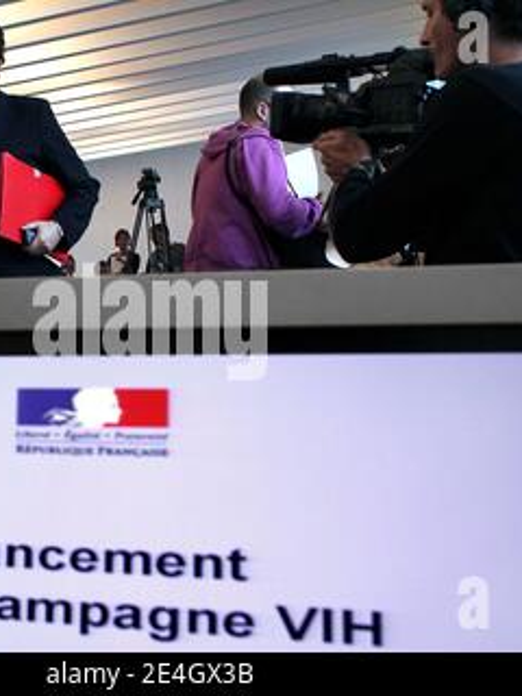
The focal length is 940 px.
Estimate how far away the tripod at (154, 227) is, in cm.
345.5
